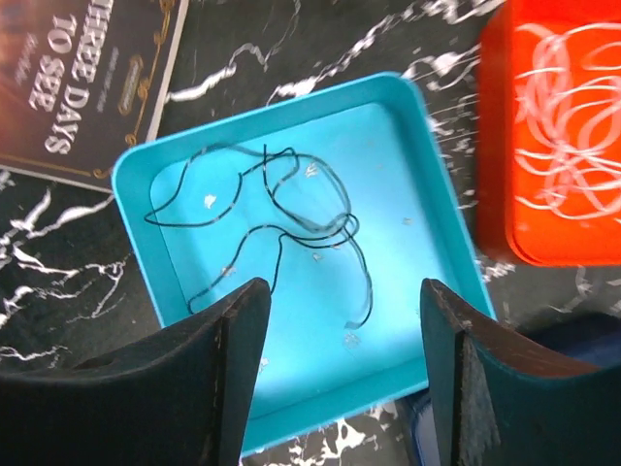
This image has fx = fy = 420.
Gripper shoves the book sideways, camera view: which way does it go, left or right?
=> left
Gripper's trailing side when heading for the book, camera view: right or left?
=> right
